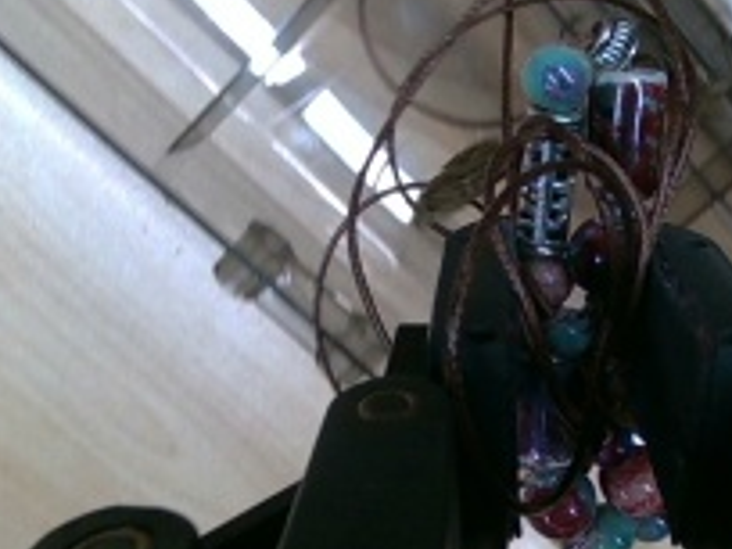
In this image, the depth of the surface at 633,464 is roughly 9.0 centimetres.
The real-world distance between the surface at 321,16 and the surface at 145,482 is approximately 12.6 centimetres.
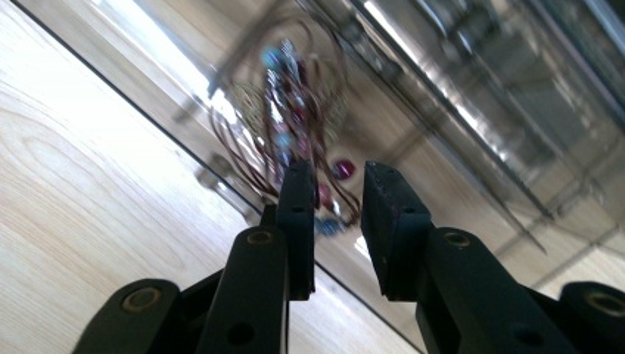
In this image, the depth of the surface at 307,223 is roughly 7.6 centimetres.
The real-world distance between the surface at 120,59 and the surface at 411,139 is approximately 15.5 centimetres.
